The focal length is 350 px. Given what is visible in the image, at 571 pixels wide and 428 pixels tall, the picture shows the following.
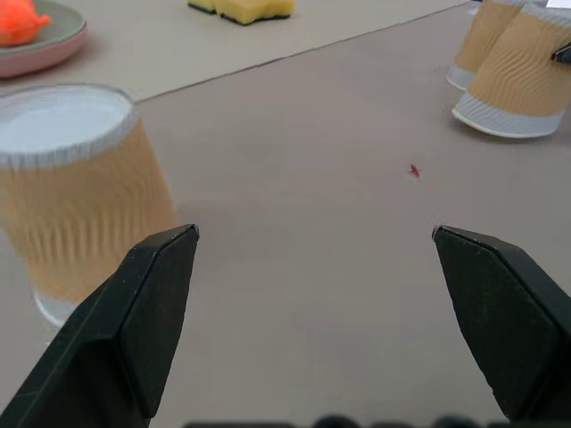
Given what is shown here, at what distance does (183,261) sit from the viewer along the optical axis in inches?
3.56

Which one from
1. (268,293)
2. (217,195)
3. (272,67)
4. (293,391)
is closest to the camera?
(293,391)

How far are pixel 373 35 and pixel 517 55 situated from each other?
255 mm

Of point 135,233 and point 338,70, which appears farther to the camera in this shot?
point 338,70

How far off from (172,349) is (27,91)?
13.1cm

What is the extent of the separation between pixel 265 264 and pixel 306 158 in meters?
0.10

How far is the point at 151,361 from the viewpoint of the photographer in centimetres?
6.8

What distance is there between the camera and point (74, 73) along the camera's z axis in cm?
33.1

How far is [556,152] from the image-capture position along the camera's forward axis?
27.7 centimetres

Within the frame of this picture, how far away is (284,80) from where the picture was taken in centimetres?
34.9

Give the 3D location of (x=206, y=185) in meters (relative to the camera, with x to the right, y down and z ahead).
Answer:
(-0.050, -0.019, 0.225)

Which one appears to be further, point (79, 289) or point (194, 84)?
point (194, 84)

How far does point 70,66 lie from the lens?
1.126ft

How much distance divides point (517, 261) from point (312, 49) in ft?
1.35

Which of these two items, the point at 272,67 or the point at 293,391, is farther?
the point at 272,67

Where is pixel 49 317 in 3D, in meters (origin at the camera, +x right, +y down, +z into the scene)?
(-0.104, 0.045, 0.154)

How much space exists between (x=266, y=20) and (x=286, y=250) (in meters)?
0.43

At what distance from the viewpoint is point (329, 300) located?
0.17m

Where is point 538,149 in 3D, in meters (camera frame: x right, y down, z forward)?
(0.202, -0.053, 0.278)

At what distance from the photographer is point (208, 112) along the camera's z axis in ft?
0.96

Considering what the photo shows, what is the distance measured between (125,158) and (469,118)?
11.15 inches

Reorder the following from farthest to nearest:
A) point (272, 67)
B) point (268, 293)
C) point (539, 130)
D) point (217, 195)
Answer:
point (272, 67) → point (539, 130) → point (217, 195) → point (268, 293)

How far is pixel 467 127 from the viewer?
302mm
